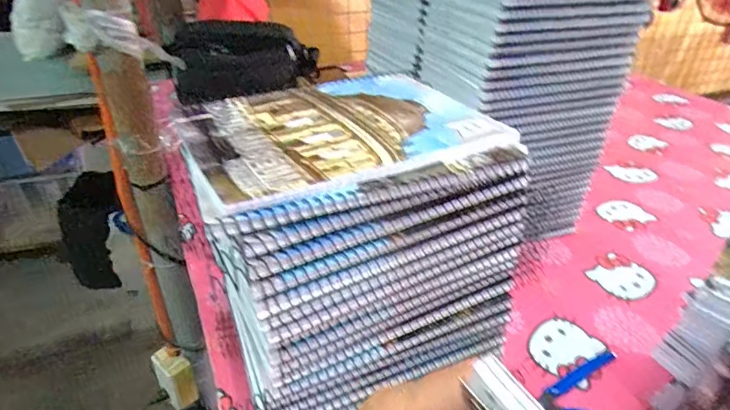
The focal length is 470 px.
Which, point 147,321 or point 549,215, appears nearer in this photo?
point 549,215

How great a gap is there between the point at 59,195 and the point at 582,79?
7.066ft

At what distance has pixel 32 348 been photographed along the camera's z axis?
1.536 metres

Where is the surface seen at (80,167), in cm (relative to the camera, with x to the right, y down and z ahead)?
(-112.0, -14.7, 184.8)

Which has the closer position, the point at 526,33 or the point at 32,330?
the point at 526,33

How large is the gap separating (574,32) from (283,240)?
424 mm

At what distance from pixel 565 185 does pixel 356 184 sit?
435 millimetres

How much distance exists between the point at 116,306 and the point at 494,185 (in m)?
1.555

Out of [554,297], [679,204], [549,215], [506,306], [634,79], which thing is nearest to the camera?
[506,306]

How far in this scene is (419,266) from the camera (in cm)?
30.3

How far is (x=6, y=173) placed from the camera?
188.0 centimetres

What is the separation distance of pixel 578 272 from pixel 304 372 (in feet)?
1.416

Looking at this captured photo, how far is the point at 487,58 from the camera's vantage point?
0.480 meters

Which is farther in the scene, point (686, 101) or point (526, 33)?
point (686, 101)

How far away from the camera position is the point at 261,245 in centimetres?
24.1

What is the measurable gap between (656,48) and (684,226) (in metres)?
1.620

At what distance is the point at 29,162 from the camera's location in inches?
70.20

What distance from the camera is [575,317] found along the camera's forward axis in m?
0.532

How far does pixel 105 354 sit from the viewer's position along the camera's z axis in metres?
1.523

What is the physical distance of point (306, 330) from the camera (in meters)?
0.281

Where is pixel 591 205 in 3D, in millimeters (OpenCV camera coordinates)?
(351, 1, 727)

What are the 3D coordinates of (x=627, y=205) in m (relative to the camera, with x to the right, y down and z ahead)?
(0.409, 0.001, 0.731)

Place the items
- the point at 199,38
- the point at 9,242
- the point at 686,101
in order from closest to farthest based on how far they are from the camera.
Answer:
1. the point at 199,38
2. the point at 686,101
3. the point at 9,242
